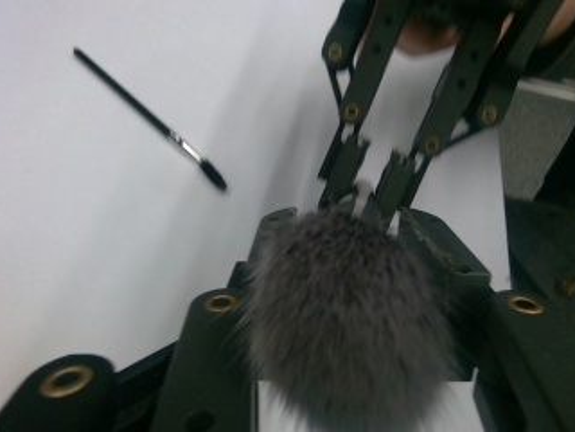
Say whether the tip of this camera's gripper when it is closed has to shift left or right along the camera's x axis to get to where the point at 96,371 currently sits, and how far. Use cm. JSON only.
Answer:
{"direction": "left", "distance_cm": 4.8}

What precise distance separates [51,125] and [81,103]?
0.082 feet

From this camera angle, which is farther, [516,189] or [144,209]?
[516,189]

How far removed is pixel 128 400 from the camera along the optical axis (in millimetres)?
66

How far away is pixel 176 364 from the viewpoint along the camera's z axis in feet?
0.204

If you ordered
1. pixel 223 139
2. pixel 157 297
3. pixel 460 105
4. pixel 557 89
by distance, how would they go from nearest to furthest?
1. pixel 460 105
2. pixel 157 297
3. pixel 223 139
4. pixel 557 89

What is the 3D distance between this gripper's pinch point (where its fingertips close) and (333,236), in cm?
3.4

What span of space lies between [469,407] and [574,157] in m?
0.359

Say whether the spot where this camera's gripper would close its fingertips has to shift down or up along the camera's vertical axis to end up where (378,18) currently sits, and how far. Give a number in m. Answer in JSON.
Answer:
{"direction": "up", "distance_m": 0.079}

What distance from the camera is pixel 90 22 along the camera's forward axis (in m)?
0.322

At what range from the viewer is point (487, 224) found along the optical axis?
238 mm

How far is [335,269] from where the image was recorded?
0.073m

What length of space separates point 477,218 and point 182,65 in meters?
0.240

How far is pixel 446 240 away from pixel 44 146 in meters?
0.259

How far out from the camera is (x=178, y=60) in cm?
30.4

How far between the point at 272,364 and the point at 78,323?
0.173 meters

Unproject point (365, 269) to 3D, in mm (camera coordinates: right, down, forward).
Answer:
(15, 10, 73)

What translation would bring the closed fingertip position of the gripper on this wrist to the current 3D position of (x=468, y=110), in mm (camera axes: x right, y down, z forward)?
(51, -47, 33)

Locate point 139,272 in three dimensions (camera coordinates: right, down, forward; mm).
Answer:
(-80, 31, 216)

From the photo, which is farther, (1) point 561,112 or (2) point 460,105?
(1) point 561,112

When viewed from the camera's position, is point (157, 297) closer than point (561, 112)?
Yes

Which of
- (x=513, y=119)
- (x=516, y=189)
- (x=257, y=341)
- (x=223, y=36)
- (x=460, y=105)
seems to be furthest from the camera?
(x=513, y=119)

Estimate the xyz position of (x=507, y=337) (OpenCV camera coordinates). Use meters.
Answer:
(0.037, 0.021, 0.064)

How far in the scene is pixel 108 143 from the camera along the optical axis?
26.0cm

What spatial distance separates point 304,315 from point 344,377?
1.2 cm

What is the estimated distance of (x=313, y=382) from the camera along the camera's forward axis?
6.3cm

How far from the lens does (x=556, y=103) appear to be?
109.6 centimetres
